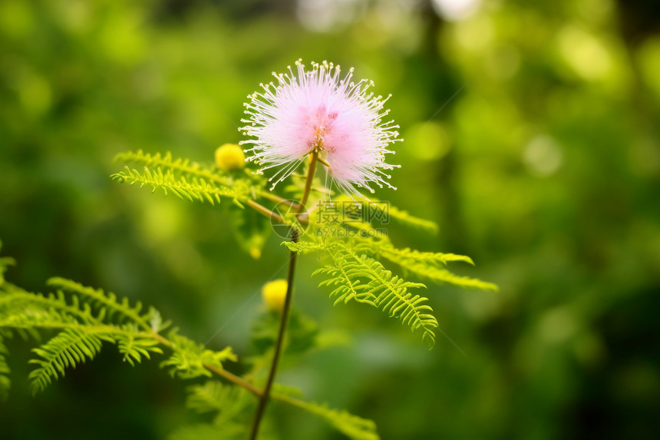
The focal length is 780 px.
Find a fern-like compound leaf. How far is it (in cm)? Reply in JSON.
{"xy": [377, 289], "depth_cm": 11.2}
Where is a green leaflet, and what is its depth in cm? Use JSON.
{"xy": [183, 185], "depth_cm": 11.6}
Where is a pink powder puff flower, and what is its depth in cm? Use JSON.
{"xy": [320, 126], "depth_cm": 13.2}
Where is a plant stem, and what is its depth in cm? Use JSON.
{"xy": [286, 304], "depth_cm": 13.0}
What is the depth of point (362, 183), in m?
0.133
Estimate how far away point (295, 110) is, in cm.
13.1
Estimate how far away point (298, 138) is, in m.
0.132
